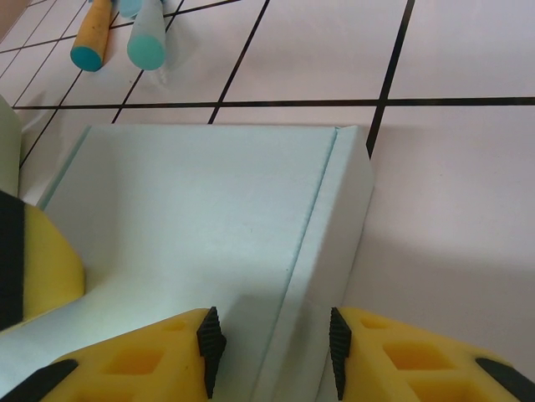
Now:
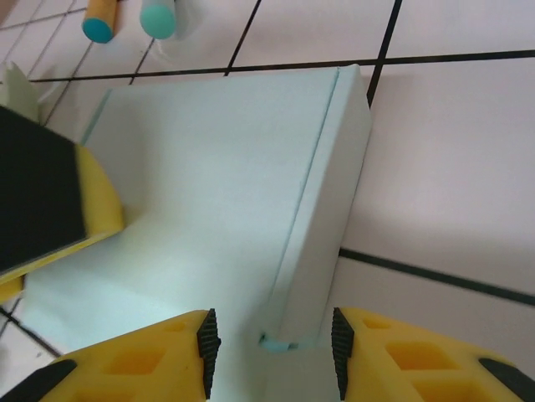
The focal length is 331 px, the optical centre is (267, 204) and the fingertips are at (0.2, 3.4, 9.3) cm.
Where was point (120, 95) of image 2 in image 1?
[99, 134]
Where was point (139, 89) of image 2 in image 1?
[119, 128]
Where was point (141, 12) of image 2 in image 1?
[129, 44]
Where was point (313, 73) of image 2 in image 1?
[309, 130]
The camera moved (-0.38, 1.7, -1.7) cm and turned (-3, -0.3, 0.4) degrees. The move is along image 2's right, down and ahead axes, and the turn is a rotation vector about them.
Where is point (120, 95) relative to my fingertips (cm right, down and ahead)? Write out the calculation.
Same point in image 1: (99, 134)
Lens distortion: small
With the camera's turn undone = (99, 134) rotated by (3, 0.3, -0.4) degrees = (99, 117)
Shift in y = 117 - 95 = 22 px
Pixels from centre = 117 - 204 = -87 px
Depth = (focal length * move down - pixels from centre * move ahead) / shift = (331 * 1.7 - (-87) * (-1.7)) / 22 = (562.7 - 147.9) / 22 = 414.8 / 22 = 18.9 cm
Right of the camera = (x - centre x) * depth / focal length = (120 - 267) * 18.9 / 331 = -8.4 cm
Down from the camera = (y - centre y) * depth / focal length = (95 - 204) * 18.9 / 331 = -6.2 cm
From the fingertips = (right, down, depth) - fingertips = (-8.4, -6.2, 18.9) - (0.2, 3.4, 9.3) = (-8.6, -9.6, 9.6) cm
Would the fingertips close on that exact spot? no
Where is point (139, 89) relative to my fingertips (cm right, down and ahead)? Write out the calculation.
Same point in image 1: (119, 128)
Lens distortion: small
With the camera's turn undone = (119, 128) rotated by (3, 0.3, -0.4) degrees = (119, 111)
Shift in y = 111 - 89 = 22 px
Pixels from centre = 111 - 204 = -93 px
Depth = (focal length * move down - pixels from centre * move ahead) / shift = (331 * 1.7 - (-93) * (-1.7)) / 22 = (562.7 - 158.1) / 22 = 404.6 / 22 = 18.4 cm
Right of the camera = (x - centre x) * depth / focal length = (139 - 267) * 18.4 / 331 = -7.1 cm
Down from the camera = (y - centre y) * depth / focal length = (89 - 204) * 18.4 / 331 = -6.4 cm
From the fingertips = (right, down, depth) - fingertips = (-7.1, -6.4, 18.4) - (0.2, 3.4, 9.3) = (-7.3, -9.8, 9.1) cm
Would the fingertips close on that exact spot? no
